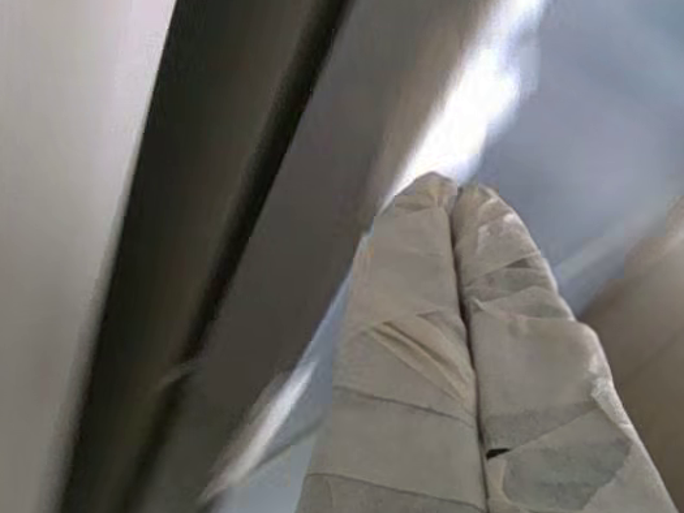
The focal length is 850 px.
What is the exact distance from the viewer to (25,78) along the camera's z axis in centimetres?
24.3

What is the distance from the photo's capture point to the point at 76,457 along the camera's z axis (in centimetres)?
45.7

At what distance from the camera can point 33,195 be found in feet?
0.914

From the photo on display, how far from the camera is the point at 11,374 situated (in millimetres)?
345

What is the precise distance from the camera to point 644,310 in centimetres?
182.4

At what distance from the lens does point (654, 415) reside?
1638mm

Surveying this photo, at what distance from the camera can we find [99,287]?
0.353 m

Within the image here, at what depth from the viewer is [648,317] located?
1.818 meters
